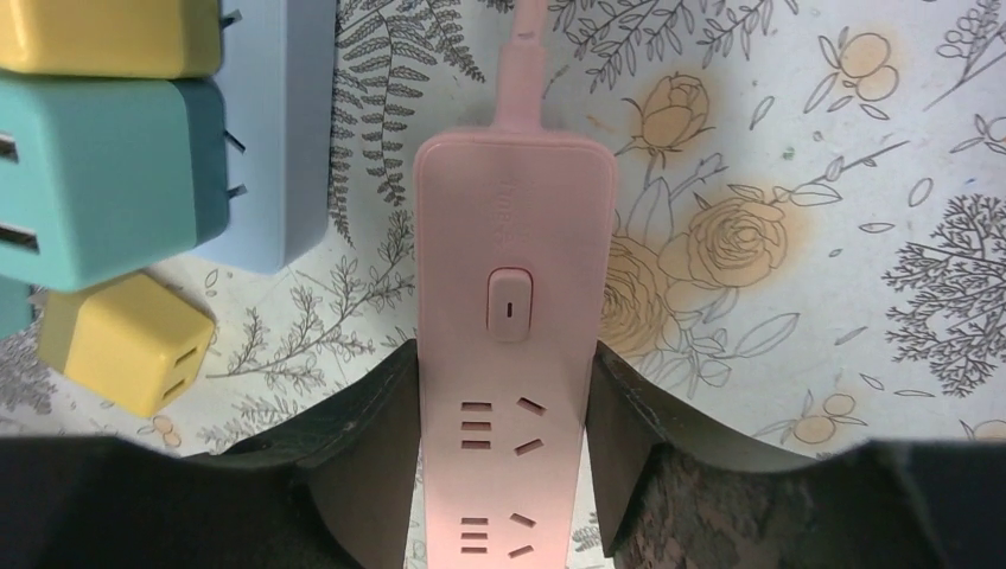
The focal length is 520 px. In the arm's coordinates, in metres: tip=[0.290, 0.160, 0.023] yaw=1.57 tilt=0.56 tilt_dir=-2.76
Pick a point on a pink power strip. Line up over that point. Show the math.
Pink power strip: pixel (515, 180)
Where the gripper would land: (505, 353)
Offset right in the image ≈ 0.009 m
Offset up in the image ≈ 0.054 m
Image right, in the arm's axes = (cos(yaw), sin(yaw)) = (cos(1.57), sin(1.57)) = (0.001, 1.000)
Image up, in the arm's axes = (-sin(yaw), cos(yaw)) = (-1.000, 0.001)
Move = offset right * image right + offset up * image up = 0.009 * (0.001, 1.000) + 0.054 * (-1.000, 0.001) = (-0.054, 0.009) m
Target = tip + move = (0.290, 0.160) + (-0.054, 0.009) = (0.236, 0.169) m
Distance to move = sqrt((-0.054)^2 + 0.009^2) = 0.055 m
Already lined up (within 0.02 m)? 0.055 >= 0.02, so no
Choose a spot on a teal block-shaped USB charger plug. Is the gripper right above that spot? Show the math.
Teal block-shaped USB charger plug: pixel (113, 147)
Where the gripper would land: (505, 353)
Offset right in the image ≈ -0.069 m
Offset up in the image ≈ 0.062 m
Image right, in the arm's axes = (cos(yaw), sin(yaw)) = (cos(1.57), sin(1.57)) = (0.001, 1.000)
Image up, in the arm's axes = (-sin(yaw), cos(yaw)) = (-1.000, 0.001)
Move = offset right * image right + offset up * image up = -0.069 * (0.001, 1.000) + 0.062 * (-1.000, 0.001) = (-0.062, -0.069) m
Target = tip + move = (0.290, 0.160) + (-0.062, -0.069) = (0.228, 0.091) m
Distance to move = sqrt((-0.062)^2 + (-0.069)^2) = 0.093 m
Lined up (within 0.02 m)? 0.093 >= 0.02, so no
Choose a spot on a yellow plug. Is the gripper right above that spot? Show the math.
Yellow plug: pixel (123, 337)
Where the gripper would land: (505, 353)
Offset right in the image ≈ -0.127 m
Offset up in the image ≈ -0.003 m
Image right, in the arm's axes = (cos(yaw), sin(yaw)) = (cos(1.57), sin(1.57)) = (0.001, 1.000)
Image up, in the arm's axes = (-sin(yaw), cos(yaw)) = (-1.000, 0.001)
Move = offset right * image right + offset up * image up = -0.127 * (0.001, 1.000) + (-0.003) * (-1.000, 0.001) = (0.003, -0.127) m
Target = tip + move = (0.290, 0.160) + (0.003, -0.127) = (0.293, 0.033) m
Distance to move = sqrt(0.003^2 + (-0.127)^2) = 0.127 m
Lined up (within 0.02 m)? 0.127 >= 0.02, so no
